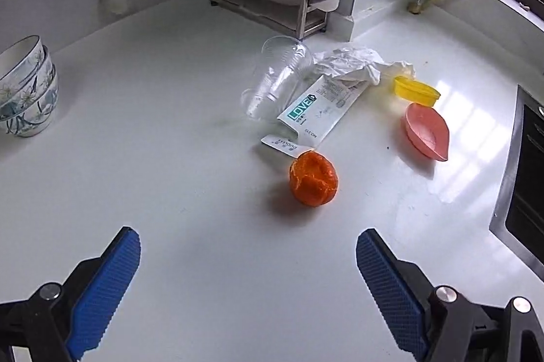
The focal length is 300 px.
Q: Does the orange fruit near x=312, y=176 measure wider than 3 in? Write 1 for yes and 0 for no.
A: 0
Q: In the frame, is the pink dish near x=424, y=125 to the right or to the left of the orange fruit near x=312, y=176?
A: right
